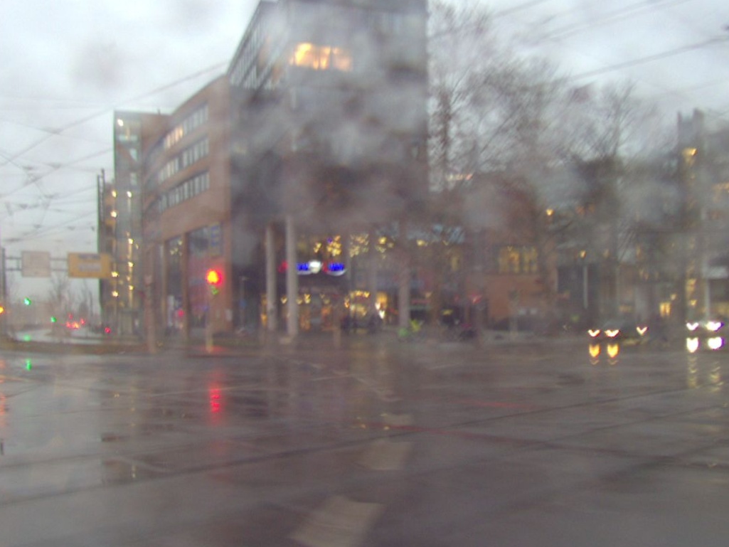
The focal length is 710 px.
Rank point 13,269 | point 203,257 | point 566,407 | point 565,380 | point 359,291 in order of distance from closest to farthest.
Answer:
point 566,407 < point 565,380 < point 13,269 < point 203,257 < point 359,291

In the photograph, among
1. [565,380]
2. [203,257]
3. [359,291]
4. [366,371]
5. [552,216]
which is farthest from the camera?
[359,291]

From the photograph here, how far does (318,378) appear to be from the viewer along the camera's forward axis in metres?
17.1

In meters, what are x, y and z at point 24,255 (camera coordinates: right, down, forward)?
(-28.43, -1.48, 57.94)

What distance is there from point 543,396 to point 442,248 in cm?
3250

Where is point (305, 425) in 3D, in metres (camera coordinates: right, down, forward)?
(-0.81, 2.00, 9.45)

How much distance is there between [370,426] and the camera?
9446mm

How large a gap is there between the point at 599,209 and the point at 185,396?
40563 mm

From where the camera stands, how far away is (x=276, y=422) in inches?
386

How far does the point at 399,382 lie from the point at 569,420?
644cm

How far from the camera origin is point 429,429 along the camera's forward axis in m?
9.04

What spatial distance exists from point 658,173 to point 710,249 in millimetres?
29585

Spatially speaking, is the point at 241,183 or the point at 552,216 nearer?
the point at 552,216

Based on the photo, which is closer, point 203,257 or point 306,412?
point 306,412

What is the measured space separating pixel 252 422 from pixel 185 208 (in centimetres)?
6466

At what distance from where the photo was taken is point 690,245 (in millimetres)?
64233

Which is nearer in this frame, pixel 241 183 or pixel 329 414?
pixel 329 414

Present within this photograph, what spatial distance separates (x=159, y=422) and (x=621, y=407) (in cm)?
694

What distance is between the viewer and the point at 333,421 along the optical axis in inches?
387

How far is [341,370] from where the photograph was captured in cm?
1891

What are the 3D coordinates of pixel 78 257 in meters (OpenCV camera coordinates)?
(-24.90, -1.41, 60.59)

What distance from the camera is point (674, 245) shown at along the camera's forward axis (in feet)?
216

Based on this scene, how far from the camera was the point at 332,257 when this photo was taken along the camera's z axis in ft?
225
